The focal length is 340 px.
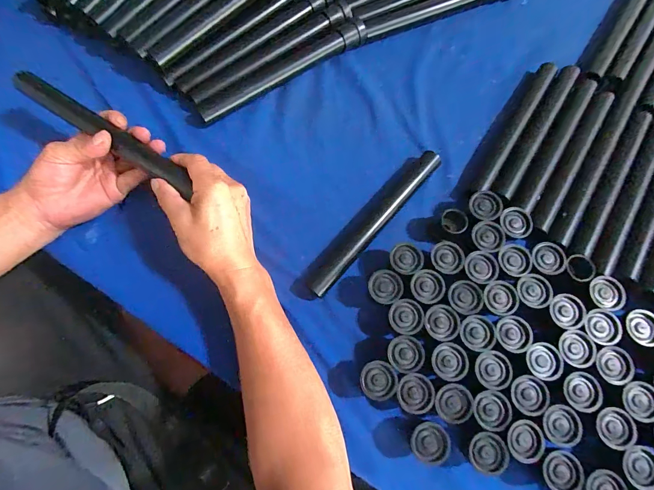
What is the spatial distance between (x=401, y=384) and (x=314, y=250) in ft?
0.551

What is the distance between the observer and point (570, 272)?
0.355 m

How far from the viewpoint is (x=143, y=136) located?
0.354 meters

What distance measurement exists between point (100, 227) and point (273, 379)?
0.271m

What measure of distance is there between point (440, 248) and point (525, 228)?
97 millimetres

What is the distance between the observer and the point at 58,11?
45.2 cm

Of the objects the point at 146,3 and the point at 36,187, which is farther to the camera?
the point at 146,3

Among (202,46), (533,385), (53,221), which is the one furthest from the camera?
(202,46)

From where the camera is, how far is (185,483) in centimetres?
38.5

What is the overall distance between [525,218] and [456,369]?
0.182 meters

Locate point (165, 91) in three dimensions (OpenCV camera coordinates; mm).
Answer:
(-214, -203, 447)

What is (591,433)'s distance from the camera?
31.4 cm

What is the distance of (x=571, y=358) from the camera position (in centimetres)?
33.0

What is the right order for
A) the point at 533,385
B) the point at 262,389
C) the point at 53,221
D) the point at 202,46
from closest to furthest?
1. the point at 262,389
2. the point at 533,385
3. the point at 53,221
4. the point at 202,46

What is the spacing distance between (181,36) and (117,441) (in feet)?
1.618

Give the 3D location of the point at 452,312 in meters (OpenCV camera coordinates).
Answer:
(0.127, 0.069, 0.343)

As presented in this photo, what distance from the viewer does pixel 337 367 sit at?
1.165 feet

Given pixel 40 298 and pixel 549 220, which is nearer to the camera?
pixel 549 220

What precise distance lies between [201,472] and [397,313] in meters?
0.295

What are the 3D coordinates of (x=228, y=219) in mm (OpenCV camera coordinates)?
(-93, -24, 318)

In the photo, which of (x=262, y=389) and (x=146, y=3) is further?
(x=146, y=3)

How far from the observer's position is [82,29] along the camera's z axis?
458mm

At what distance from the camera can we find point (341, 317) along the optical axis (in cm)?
37.2
